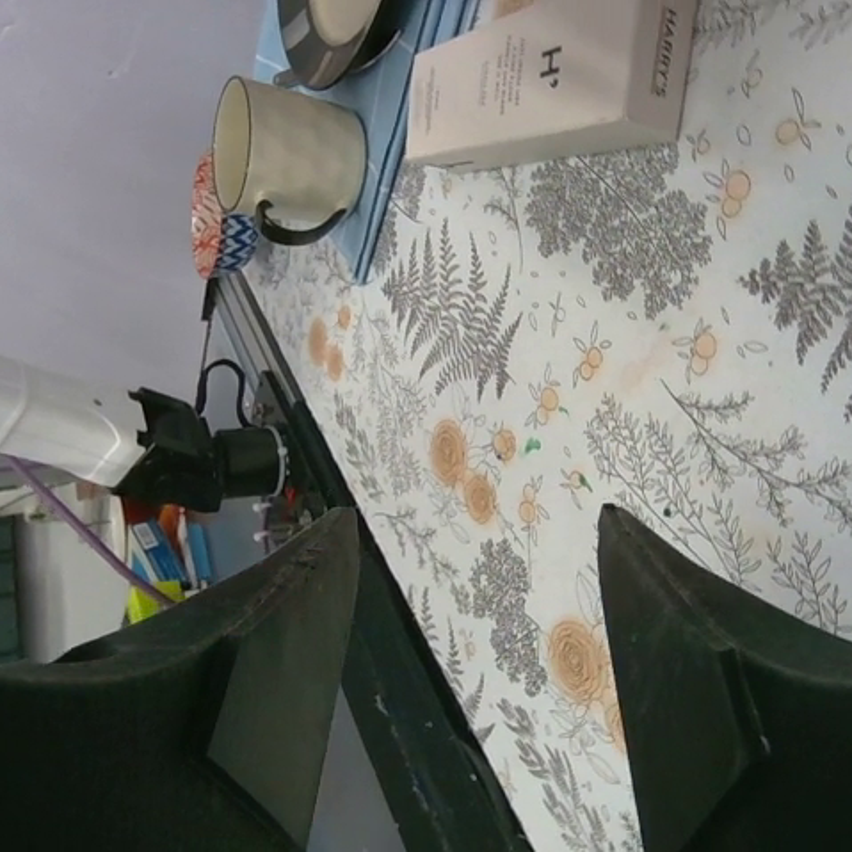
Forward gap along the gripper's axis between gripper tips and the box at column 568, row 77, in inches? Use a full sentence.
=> Moving straight along its axis, the tool tip reaches the level of the box at column 568, row 77 after 8.2 in.
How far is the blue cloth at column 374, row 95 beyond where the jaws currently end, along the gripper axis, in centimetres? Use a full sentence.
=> The remaining forward travel before the fingers are even with the blue cloth at column 374, row 95 is 40.5 cm.
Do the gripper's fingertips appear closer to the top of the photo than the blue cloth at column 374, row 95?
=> No.
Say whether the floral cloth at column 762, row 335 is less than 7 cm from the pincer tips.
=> No.
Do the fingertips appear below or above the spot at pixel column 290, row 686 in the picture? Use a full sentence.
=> In the picture, the fingertips are above the spot at pixel column 290, row 686.
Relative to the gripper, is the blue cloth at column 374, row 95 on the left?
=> Yes.
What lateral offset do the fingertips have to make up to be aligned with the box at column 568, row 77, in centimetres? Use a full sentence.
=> Measured left/right from the fingertips, the box at column 568, row 77 sits 3.4 cm to the right.
